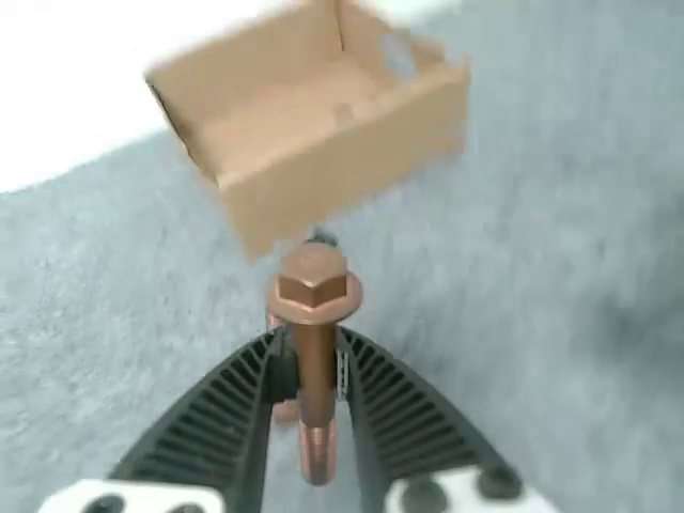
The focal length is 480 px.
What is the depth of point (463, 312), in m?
0.287
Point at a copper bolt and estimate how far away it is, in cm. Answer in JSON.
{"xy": [314, 293], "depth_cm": 10.3}
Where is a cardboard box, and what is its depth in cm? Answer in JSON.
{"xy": [302, 111], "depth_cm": 44.3}
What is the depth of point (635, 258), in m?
0.294
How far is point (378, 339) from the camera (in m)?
0.283
